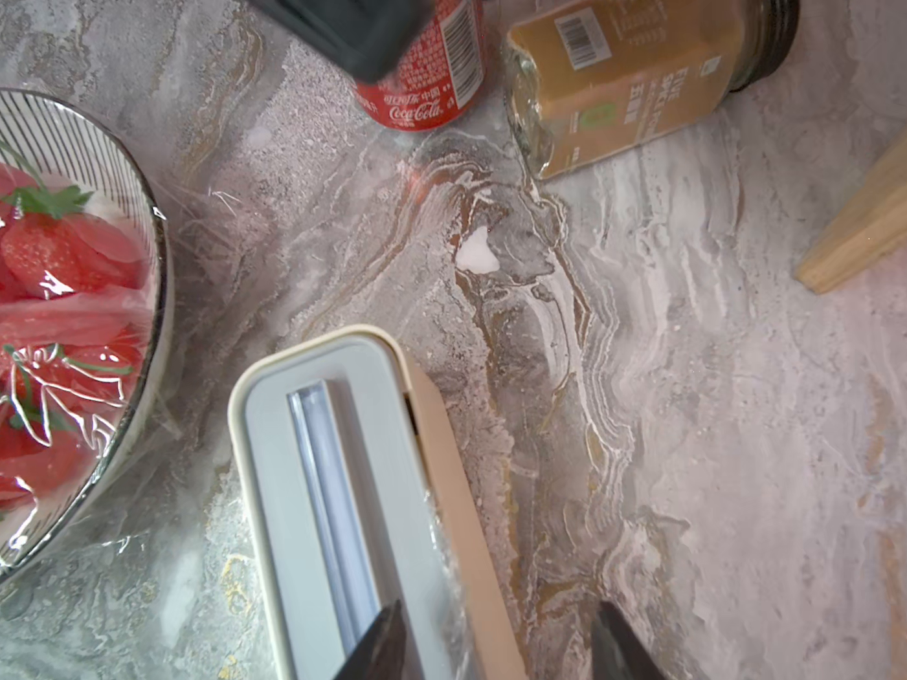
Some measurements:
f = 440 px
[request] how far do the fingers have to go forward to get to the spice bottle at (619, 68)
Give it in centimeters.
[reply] Around 12.3 cm
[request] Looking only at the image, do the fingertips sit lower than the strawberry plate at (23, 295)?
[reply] Yes
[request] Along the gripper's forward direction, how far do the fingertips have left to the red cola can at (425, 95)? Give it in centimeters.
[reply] Around 15.0 cm
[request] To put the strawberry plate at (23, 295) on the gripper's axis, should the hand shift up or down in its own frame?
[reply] Up
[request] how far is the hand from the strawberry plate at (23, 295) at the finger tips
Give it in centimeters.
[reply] Around 20.4 cm
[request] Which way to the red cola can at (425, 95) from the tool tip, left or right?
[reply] Left
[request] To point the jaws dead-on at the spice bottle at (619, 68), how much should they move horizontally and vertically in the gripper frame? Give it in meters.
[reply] Right by 0.043 m, up by 0.111 m
